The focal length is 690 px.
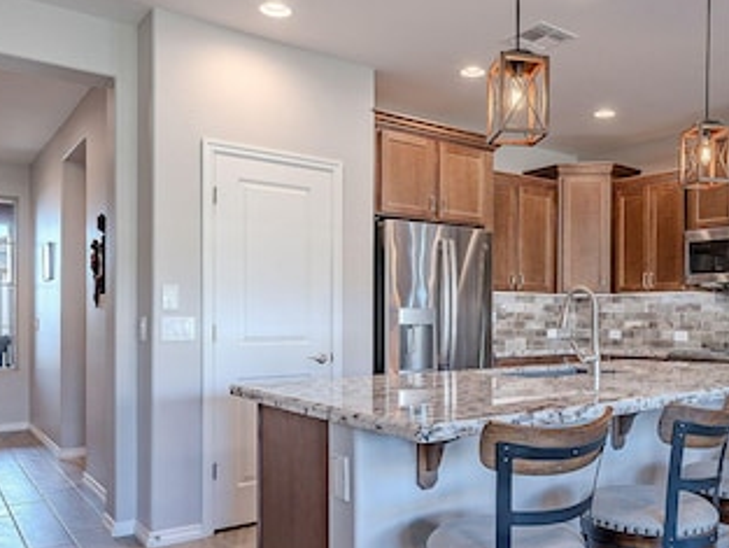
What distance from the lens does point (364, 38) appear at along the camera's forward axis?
4.05 metres

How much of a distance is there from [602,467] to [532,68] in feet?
4.93

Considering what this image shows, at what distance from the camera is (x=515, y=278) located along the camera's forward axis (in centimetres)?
568

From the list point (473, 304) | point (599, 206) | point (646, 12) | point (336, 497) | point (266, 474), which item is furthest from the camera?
point (599, 206)

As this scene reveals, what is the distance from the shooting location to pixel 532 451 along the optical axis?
1.54 meters

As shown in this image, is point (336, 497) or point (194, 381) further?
point (194, 381)

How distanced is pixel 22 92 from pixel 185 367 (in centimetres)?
254

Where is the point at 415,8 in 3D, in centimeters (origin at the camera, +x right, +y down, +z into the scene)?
(28, -135, 364)

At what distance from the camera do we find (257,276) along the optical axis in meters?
4.03

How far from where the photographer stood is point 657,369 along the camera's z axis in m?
3.15

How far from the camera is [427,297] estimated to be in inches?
181

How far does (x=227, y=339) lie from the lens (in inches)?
154

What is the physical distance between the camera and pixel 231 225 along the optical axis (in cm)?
396

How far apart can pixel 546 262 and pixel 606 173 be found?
93 cm

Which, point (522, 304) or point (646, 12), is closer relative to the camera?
point (646, 12)

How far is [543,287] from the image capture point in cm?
585

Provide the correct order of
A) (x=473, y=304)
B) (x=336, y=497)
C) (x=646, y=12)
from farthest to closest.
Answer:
(x=473, y=304)
(x=646, y=12)
(x=336, y=497)

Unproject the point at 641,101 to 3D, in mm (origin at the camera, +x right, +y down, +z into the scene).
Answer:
(2056, -1265, 4964)

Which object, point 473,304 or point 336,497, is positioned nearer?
point 336,497

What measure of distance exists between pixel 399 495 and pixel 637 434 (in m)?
1.22

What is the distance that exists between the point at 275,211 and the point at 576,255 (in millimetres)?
2969

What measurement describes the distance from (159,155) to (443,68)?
1865 millimetres

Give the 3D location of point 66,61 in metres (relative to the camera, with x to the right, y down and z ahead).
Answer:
(-1.52, -1.08, 3.90)
